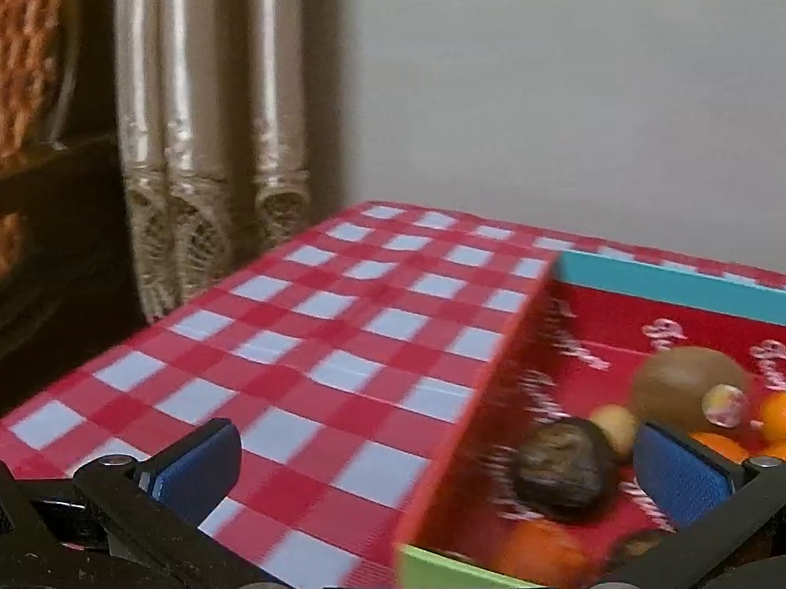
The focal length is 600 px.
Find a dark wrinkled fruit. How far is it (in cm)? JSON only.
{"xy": [567, 466], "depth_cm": 22.4}
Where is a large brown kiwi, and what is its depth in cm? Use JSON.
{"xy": [670, 385], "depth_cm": 24.7}
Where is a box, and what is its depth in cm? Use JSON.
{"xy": [594, 317], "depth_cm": 35.5}
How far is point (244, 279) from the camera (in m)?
0.432
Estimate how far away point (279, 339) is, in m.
0.356
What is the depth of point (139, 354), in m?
0.330
